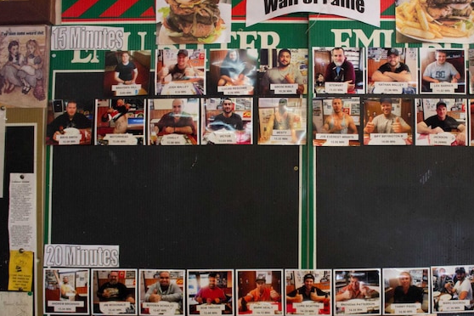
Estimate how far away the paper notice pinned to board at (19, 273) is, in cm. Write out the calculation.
Opposite edges: (21, 249), (20, 291)
Physical size ~ 13.5 cm
Size in pixels = sqrt((21 - 20)**2 + (291 - 249)**2) = 42 px
Focal length ~ 450 px
Depth = focal length * physical size / size in pixels = 450 * 13.5 / 42 = 144.6 cm
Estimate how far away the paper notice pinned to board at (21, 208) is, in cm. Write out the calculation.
Opposite edges: (22, 173), (21, 249)
Physical size ~ 24.6 cm
Size in pixels = sqrt((22 - 21)**2 + (249 - 173)**2) = 76 px
Depth = focal length * physical size / size in pixels = 450 * 24.6 / 76 = 145.7 cm
